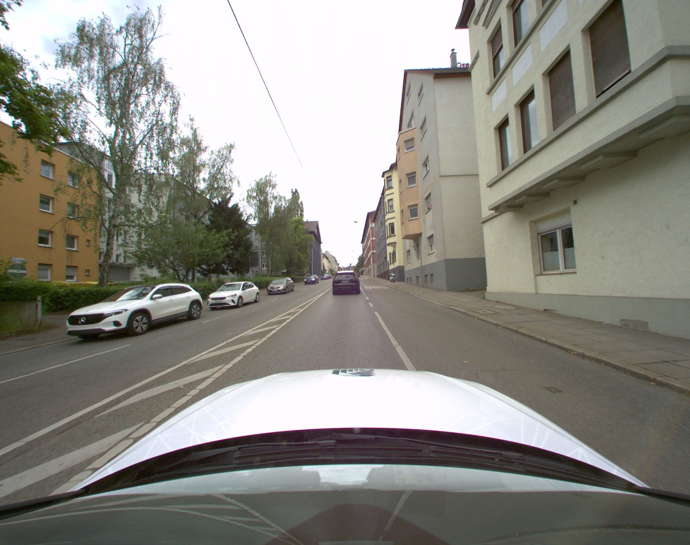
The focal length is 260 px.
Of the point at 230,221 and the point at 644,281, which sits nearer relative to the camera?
the point at 644,281

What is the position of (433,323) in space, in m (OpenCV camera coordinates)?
(2.55, 1.57, 7.86)

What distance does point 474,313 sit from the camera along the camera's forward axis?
8.92m

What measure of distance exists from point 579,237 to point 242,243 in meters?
25.4

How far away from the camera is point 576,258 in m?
7.16

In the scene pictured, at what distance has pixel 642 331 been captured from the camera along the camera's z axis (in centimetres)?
552

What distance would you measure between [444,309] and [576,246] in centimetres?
477

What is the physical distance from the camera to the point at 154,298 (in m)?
8.95

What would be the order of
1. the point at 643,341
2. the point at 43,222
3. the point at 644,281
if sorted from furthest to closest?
the point at 43,222 > the point at 644,281 > the point at 643,341

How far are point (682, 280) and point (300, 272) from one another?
58.0 m

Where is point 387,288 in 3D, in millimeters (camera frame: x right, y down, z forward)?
(3527, 1618, 23830)

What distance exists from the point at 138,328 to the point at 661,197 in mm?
13762

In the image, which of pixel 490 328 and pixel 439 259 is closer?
pixel 490 328

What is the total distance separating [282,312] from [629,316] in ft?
34.8

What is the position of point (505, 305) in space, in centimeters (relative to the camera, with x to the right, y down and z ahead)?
(610, 133, 1011)

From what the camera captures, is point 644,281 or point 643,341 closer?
point 643,341

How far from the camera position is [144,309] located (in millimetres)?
8444

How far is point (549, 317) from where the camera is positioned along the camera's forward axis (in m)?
7.50

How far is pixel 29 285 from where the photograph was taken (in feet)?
30.4

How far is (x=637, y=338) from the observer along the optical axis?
5.12 meters

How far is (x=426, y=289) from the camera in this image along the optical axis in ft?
64.5

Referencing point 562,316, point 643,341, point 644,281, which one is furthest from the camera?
point 562,316

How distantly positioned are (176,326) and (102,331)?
233 cm
